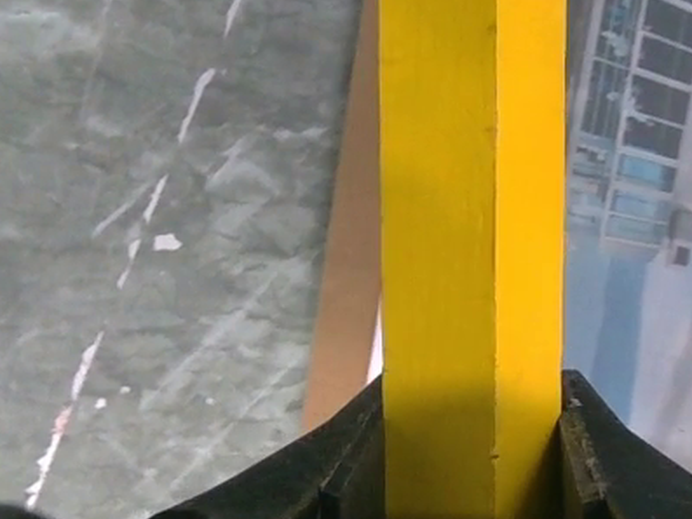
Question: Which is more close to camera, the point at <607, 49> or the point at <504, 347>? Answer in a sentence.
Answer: Of the point at <607, 49> and the point at <504, 347>, the shallower in depth is the point at <504, 347>.

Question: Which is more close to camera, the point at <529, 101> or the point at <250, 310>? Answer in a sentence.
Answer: Of the point at <529, 101> and the point at <250, 310>, the shallower in depth is the point at <529, 101>.

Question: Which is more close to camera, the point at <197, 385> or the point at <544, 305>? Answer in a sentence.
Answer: Of the point at <197, 385> and the point at <544, 305>, the shallower in depth is the point at <544, 305>.

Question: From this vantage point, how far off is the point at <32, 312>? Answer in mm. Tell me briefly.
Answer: The point at <32, 312> is at a depth of 277 mm.

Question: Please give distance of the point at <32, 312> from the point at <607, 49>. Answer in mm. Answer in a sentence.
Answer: Measured point to point, the point at <32, 312> and the point at <607, 49> are 247 mm apart.

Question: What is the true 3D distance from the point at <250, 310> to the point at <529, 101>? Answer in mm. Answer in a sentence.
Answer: The real-world distance between the point at <250, 310> and the point at <529, 101> is approximately 204 mm.

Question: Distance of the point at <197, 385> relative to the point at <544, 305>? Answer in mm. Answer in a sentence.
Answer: The estimated distance from the point at <197, 385> to the point at <544, 305> is 208 mm.

